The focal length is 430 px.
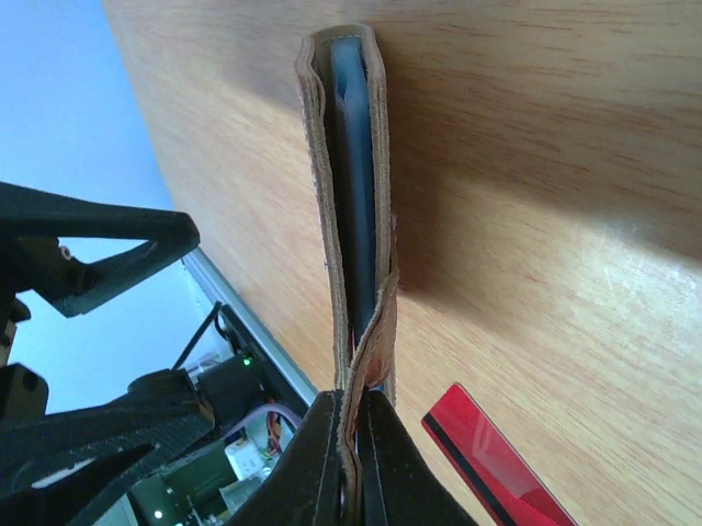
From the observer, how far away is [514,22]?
0.298 feet

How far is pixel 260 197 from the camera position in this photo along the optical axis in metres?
0.272

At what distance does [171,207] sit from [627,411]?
2.106ft

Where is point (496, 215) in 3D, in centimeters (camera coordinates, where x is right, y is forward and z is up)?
(4.0, 11.7, 1.2)

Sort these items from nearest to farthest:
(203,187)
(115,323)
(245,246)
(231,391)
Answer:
(245,246) < (203,187) < (231,391) < (115,323)

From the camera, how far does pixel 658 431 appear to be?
102 mm

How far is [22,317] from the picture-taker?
0.186 metres

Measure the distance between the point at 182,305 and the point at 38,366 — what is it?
22.1 centimetres

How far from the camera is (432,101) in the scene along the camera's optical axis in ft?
0.392

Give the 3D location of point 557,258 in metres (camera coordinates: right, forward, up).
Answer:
(0.052, 0.106, 0.000)

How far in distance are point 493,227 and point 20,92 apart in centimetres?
57.1

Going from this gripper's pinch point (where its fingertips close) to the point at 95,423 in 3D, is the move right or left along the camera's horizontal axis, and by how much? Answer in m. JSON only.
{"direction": "left", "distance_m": 0.064}

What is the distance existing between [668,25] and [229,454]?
945 mm

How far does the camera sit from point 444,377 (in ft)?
0.573

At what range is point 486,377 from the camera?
151mm

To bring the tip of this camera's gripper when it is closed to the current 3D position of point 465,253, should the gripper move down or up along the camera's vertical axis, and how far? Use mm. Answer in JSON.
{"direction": "up", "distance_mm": 36}

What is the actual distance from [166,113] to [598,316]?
400mm

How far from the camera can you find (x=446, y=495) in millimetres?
55

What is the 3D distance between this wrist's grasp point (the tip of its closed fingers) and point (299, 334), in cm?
23.2

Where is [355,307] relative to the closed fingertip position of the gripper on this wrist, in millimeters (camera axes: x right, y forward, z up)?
(1, 9, 22)

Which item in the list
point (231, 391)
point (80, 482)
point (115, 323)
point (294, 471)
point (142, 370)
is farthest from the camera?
point (142, 370)

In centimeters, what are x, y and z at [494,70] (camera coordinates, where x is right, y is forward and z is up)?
(3.4, 10.0, 4.4)

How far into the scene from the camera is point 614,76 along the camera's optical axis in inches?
3.12

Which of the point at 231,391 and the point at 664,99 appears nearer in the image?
the point at 664,99

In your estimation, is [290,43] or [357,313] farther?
[290,43]

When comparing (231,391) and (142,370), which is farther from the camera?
(142,370)

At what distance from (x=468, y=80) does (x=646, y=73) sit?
4.0 centimetres
